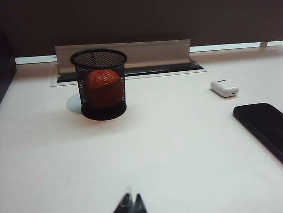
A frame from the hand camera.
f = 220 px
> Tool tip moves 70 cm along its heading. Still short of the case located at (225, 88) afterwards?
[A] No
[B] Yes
A
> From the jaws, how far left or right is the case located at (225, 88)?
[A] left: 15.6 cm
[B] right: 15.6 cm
B
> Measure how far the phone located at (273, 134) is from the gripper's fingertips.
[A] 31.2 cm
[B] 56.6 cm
A
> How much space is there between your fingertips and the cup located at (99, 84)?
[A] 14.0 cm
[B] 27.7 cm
B
